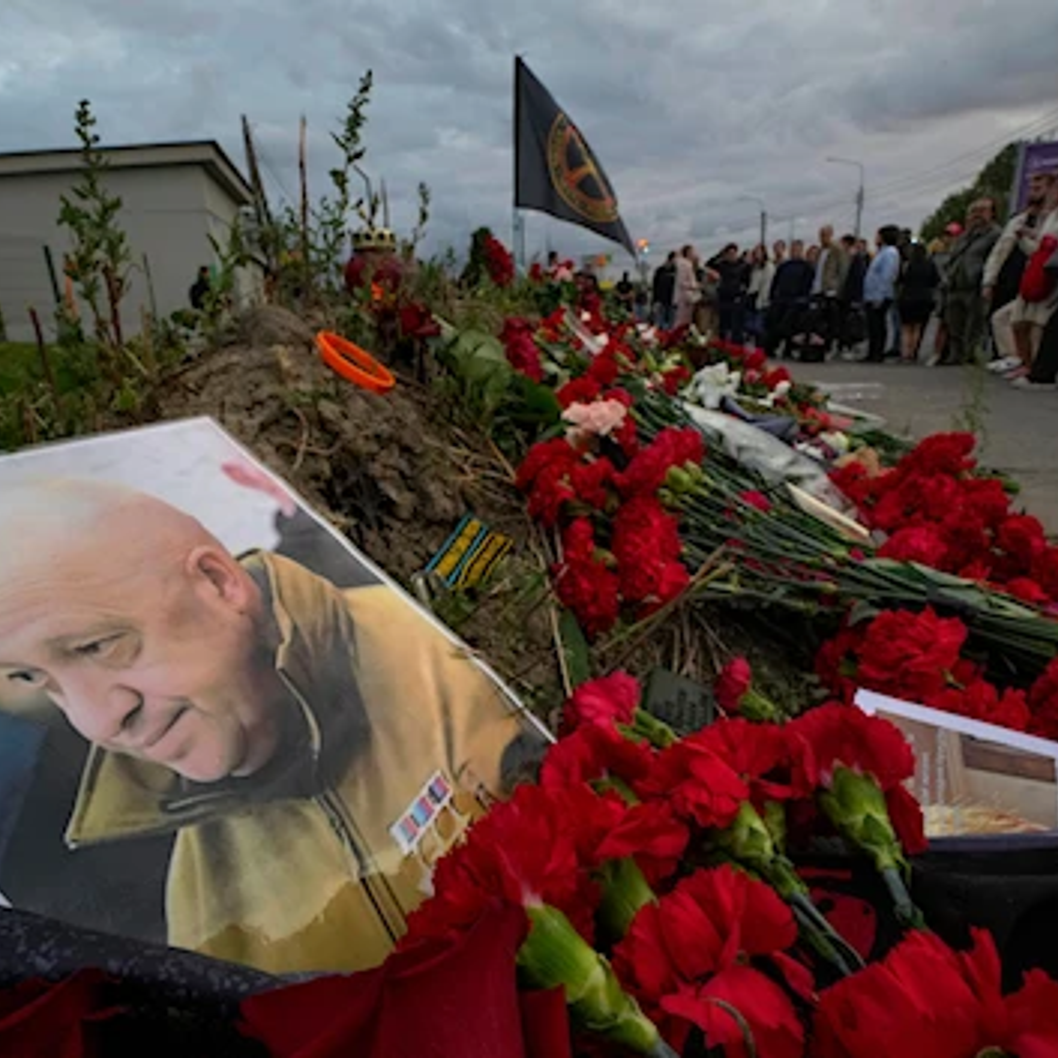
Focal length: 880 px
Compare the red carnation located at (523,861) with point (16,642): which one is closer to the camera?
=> the red carnation located at (523,861)
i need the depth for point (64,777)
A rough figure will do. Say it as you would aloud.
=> twenty-eight centimetres
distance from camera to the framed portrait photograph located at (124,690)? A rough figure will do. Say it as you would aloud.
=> thirty centimetres
